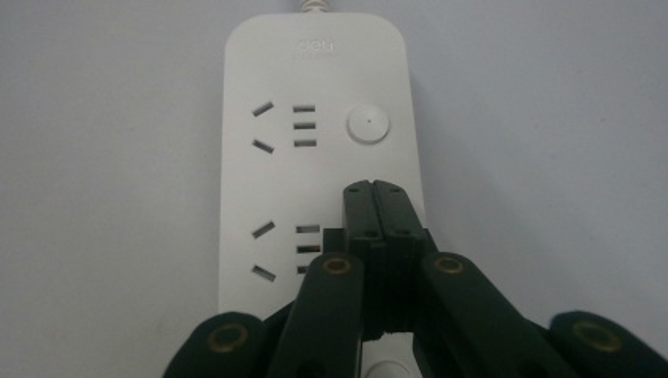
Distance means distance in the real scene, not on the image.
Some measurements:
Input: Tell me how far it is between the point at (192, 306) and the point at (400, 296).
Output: 91 mm.
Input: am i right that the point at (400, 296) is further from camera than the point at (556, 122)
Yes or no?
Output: No.
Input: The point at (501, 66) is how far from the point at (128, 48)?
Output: 174 mm.
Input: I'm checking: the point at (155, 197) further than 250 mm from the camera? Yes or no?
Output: No.
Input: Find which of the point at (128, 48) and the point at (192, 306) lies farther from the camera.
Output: The point at (128, 48).
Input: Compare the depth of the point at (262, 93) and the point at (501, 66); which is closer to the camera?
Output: The point at (262, 93).
